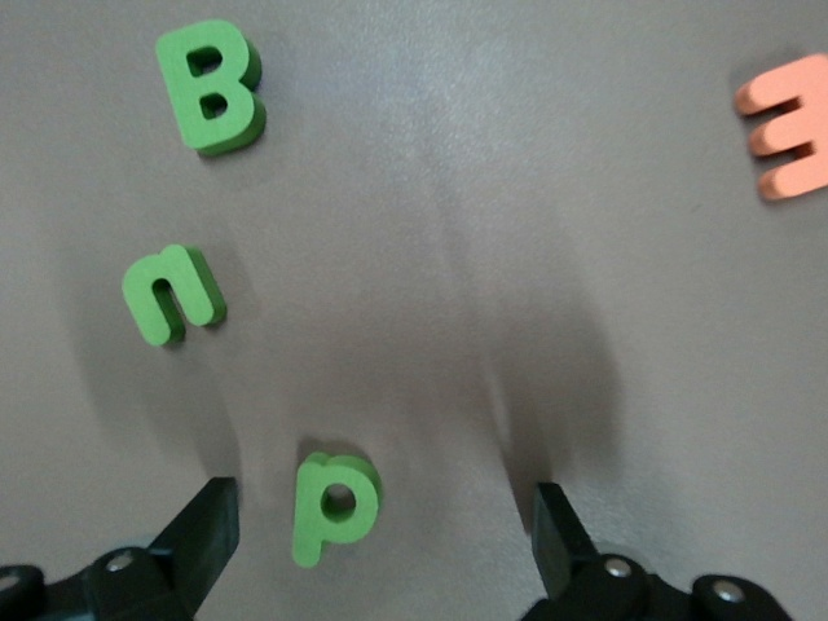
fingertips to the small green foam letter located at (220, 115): 0.129 metres
